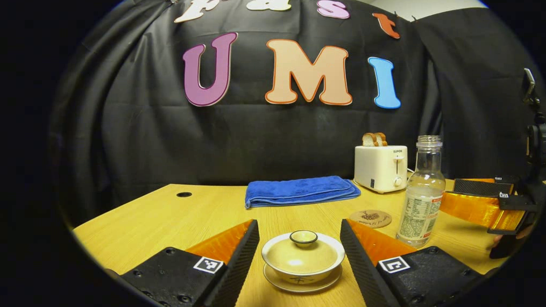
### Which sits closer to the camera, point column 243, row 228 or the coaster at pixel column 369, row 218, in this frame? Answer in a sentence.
That's point column 243, row 228.

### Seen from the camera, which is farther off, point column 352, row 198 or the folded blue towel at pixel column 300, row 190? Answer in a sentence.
I'd go with the folded blue towel at pixel column 300, row 190.

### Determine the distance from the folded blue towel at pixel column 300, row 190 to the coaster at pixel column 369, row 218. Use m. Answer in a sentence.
The distance is about 0.238 meters.

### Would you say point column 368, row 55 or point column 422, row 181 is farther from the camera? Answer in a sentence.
It's point column 368, row 55.

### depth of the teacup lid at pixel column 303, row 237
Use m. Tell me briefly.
0.138 meters from the camera.

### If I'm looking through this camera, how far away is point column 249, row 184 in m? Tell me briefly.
Depth: 0.549 meters.

